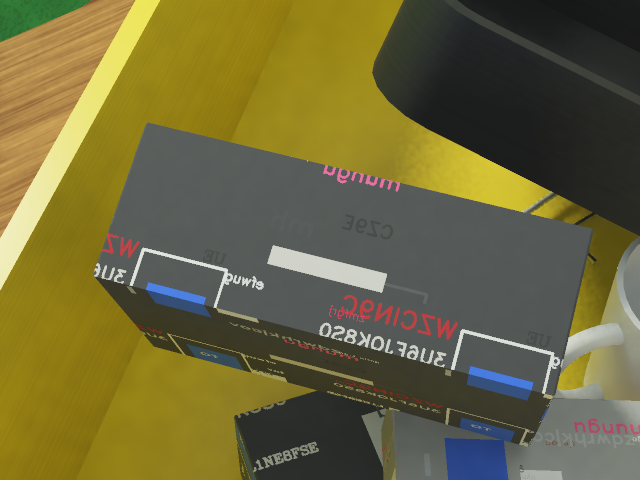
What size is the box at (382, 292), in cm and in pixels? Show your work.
Real size: about 16.5 cm
Edges: (110, 225), (567, 339)
Size in the image = sqrt((567 - 110)^2 + (339 - 225)^2) = 471 px
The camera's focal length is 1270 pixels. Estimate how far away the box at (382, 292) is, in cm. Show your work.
Distance = focal length * real size / size in the image = 1270 * 16.5 / 471 = 44.5 cm
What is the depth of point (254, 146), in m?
0.743
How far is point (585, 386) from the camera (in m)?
0.616
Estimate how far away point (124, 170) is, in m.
0.580
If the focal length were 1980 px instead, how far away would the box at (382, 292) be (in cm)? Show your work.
Distance = focal length * real size / size in the image = 1980 * 16.5 / 471 = 69.4 cm
